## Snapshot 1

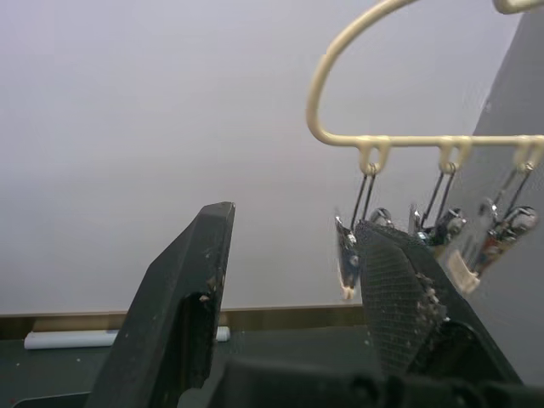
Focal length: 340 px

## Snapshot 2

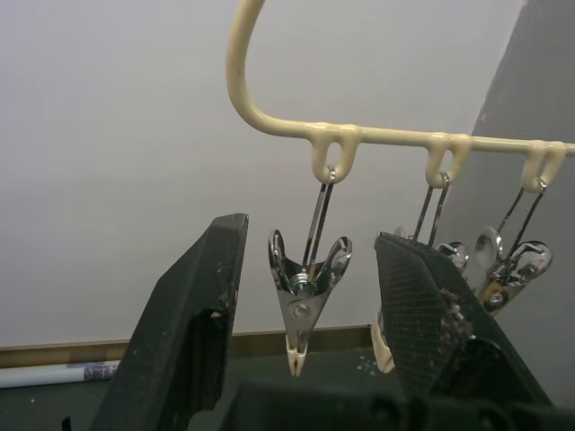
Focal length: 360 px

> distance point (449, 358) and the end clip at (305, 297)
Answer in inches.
I get 2.8 in.
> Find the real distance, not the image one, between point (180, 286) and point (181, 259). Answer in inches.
roughly 0.4 in
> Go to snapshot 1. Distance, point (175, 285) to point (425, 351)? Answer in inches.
Somewhere around 2.0 in.
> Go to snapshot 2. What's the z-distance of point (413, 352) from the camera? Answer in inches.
I'd estimate 3.0 in.
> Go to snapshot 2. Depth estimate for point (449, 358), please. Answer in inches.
2.5 in or so.
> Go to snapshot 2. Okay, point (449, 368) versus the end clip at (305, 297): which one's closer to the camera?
Point (449, 368) is nearer the lens.
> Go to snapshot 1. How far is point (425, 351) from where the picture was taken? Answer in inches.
2.5 in, roughly.
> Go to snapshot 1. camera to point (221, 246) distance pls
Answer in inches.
Its depth is about 2.9 in.
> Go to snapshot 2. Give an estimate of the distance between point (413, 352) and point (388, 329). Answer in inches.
approx 0.6 in
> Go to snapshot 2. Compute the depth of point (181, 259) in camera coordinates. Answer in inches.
Close to 3.1 in.
